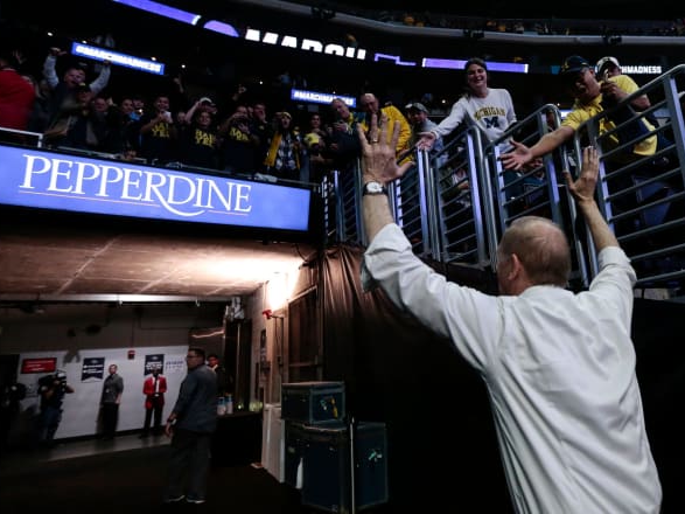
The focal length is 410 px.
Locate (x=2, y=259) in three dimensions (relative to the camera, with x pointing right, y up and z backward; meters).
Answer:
(-4.53, -0.04, -5.40)

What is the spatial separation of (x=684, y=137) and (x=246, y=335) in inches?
320

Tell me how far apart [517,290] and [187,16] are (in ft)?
41.8

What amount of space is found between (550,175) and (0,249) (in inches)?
233

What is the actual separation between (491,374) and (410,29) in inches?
592

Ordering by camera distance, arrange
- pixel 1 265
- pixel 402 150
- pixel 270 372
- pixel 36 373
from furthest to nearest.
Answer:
1. pixel 36 373
2. pixel 270 372
3. pixel 1 265
4. pixel 402 150

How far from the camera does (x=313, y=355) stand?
5.60 m

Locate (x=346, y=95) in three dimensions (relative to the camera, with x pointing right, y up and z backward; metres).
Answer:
(0.11, 5.31, -13.63)

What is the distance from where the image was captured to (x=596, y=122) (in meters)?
2.62

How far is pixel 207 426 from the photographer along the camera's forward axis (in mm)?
5116

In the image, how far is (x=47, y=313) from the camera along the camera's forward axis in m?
10.7

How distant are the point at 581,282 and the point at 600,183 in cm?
59

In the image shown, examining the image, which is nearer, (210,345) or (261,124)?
(261,124)

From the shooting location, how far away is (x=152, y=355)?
12.4m

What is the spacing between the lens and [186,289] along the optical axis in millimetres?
8577

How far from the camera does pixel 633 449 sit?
100cm

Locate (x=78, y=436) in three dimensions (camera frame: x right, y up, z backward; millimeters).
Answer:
(-7146, -4848, -11024)

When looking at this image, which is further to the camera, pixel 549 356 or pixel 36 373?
pixel 36 373

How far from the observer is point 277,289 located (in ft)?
24.1

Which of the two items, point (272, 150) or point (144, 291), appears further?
point (144, 291)

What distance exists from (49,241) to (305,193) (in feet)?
9.72

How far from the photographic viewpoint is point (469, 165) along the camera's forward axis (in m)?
3.51

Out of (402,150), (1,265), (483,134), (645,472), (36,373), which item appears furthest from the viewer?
(36,373)
